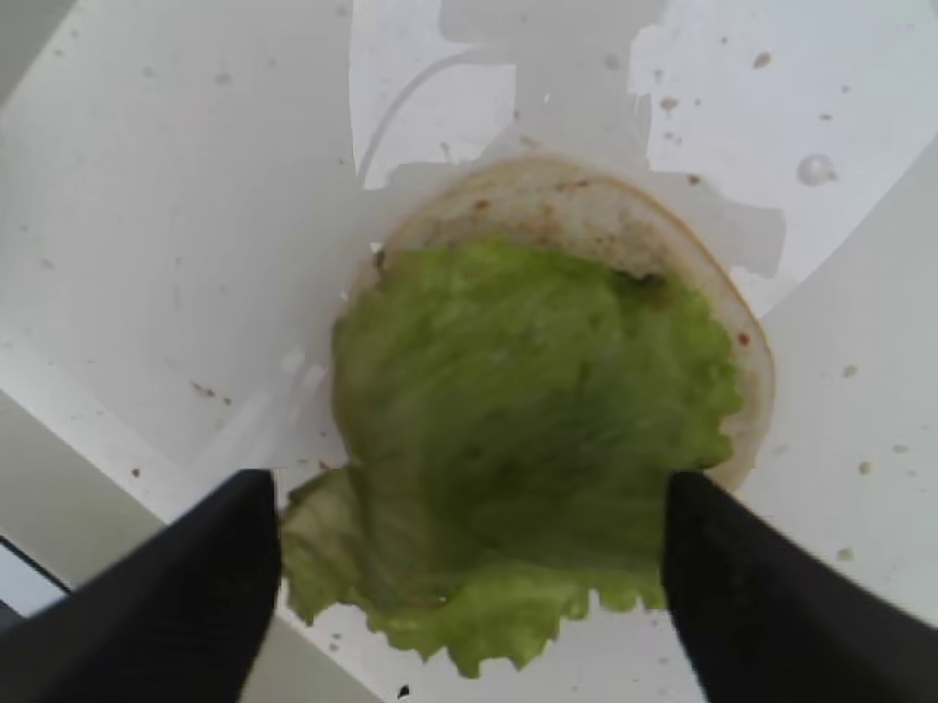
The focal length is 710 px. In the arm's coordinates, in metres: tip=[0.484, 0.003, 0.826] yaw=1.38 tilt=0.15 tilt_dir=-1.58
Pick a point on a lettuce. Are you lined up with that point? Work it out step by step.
Lettuce: pixel (515, 469)
Where the gripper would land: (477, 503)
Error right in the image ≈ 0.007 m
Error up in the image ≈ 0.006 m
Image right, in the arm's axes = (cos(yaw), sin(yaw)) = (cos(1.38), sin(1.38)) = (0.190, 0.982)
Image up, in the arm's axes = (-sin(yaw), cos(yaw)) = (-0.982, 0.190)
Move = error right × image right + error up × image up = 0.007 × (0.190, 0.982) + 0.006 × (-0.982, 0.190) = (-0.005, 0.008) m
New position = tip + move = (0.484, 0.003) + (-0.005, 0.008) = (0.479, 0.011) m
Distance to move = √((-0.005)² + 0.008²) = 0.009 m
Lined up (within 0.02 m)? 0.009 < 0.02, so yes
